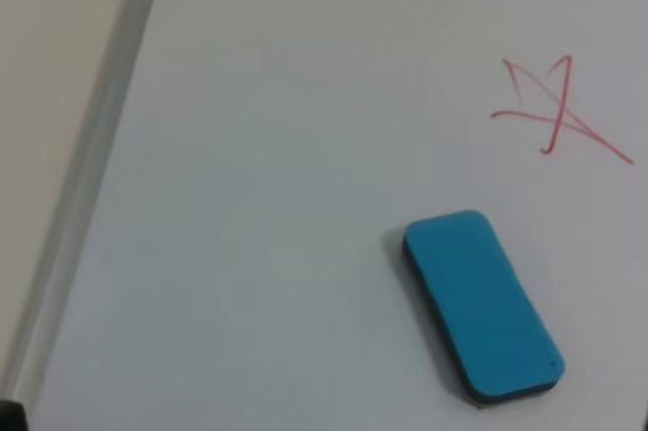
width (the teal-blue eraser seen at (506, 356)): 41 mm
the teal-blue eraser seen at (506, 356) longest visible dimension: 90 mm
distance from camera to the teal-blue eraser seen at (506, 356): 307 mm
